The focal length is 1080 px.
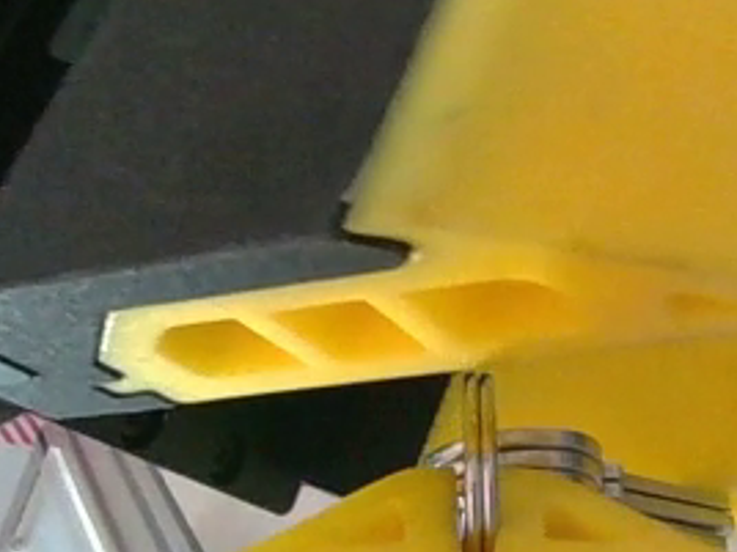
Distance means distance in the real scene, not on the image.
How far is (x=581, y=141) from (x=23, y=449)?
76.1cm

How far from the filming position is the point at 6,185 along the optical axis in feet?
0.28

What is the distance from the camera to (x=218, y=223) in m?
0.07

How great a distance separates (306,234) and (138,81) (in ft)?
0.07

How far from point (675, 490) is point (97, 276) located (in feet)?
0.22

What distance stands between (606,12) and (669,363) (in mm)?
53

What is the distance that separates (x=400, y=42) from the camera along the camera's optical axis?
0.07 m

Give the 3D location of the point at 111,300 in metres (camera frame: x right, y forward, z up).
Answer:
(-0.018, 0.080, -0.002)

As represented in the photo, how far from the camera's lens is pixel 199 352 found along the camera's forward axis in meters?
0.09

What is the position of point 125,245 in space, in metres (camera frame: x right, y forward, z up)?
(-0.016, 0.076, 0.002)

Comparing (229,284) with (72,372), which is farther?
(72,372)

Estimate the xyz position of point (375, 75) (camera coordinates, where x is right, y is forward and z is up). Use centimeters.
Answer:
(0.0, 7.1, 1.3)

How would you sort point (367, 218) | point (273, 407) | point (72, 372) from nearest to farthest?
point (367, 218)
point (72, 372)
point (273, 407)

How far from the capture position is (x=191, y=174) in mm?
75

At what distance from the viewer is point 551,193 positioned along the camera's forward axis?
68mm

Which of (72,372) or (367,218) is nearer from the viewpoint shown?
(367,218)

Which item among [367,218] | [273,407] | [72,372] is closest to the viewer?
[367,218]

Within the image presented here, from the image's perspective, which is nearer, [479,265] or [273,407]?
[479,265]

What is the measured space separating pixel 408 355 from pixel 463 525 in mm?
13

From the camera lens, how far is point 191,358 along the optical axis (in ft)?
0.30

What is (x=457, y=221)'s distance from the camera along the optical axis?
0.217 feet

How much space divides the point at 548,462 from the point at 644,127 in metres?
0.04

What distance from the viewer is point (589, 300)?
0.07 meters
